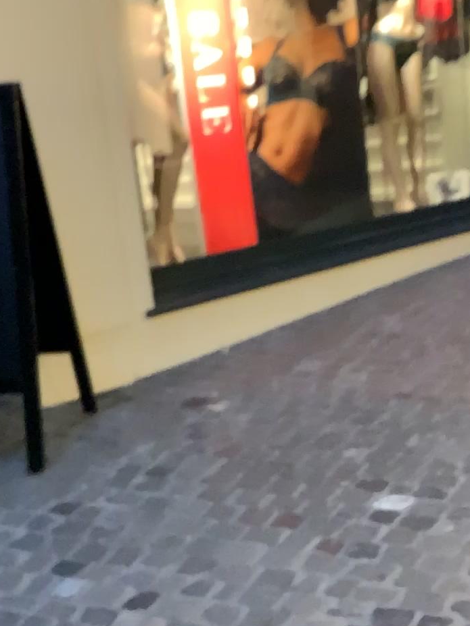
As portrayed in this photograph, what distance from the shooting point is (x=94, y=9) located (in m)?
4.21

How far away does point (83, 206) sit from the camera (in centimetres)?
426

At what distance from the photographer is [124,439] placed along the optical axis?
3.71 metres

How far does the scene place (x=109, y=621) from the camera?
2.49m

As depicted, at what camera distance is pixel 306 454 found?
3.38 metres

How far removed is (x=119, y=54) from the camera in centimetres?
441

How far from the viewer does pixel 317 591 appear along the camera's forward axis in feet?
8.32

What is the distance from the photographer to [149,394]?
423 cm

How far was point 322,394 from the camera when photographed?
3.96 metres
